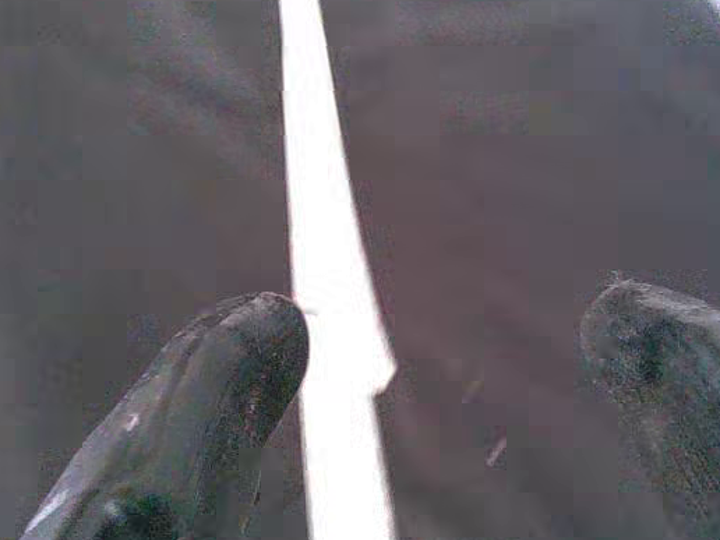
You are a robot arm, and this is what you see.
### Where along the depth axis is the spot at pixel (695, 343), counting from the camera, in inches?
2.7

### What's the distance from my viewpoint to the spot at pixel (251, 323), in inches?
3.4

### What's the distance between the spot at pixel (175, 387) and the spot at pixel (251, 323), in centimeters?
1.9

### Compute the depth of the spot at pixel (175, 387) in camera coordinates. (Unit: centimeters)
6.9

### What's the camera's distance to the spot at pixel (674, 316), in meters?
0.076

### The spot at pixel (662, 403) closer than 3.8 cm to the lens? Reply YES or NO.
NO

